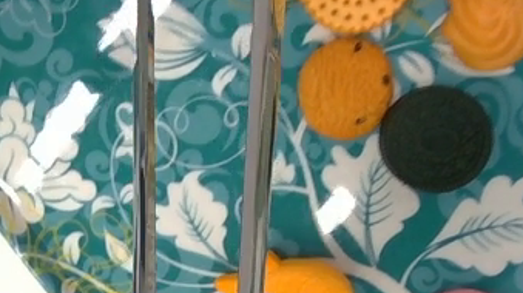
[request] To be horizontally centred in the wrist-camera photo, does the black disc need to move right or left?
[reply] Left
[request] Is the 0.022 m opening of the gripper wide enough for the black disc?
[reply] No
